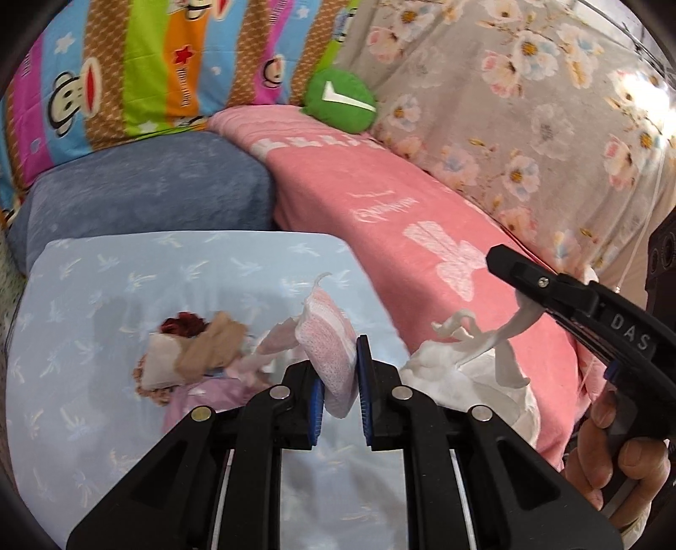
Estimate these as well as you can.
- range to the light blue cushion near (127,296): 27.8 cm
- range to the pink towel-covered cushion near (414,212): 68.7 cm
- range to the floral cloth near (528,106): 62.0 cm
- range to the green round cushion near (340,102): 97.5 cm
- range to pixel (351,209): 56.8 cm
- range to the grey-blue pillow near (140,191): 43.3 cm
